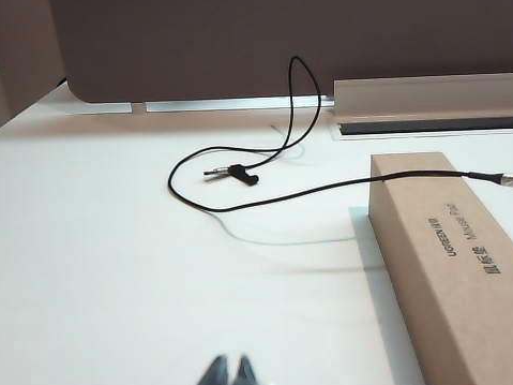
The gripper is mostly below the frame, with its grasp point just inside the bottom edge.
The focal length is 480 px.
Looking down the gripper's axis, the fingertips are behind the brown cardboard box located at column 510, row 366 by 92 millimetres.
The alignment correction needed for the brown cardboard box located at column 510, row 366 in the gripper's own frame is 114 millimetres right and 105 millimetres down.
